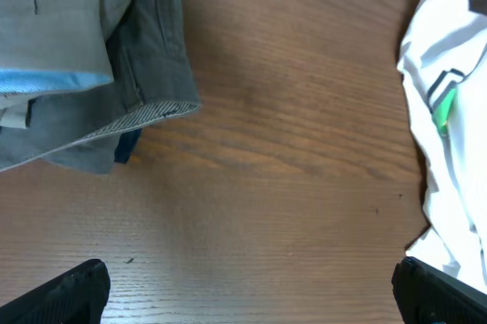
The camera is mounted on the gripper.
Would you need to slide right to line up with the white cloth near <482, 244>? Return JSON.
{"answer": true}

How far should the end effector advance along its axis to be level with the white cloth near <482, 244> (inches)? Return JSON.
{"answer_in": 8}

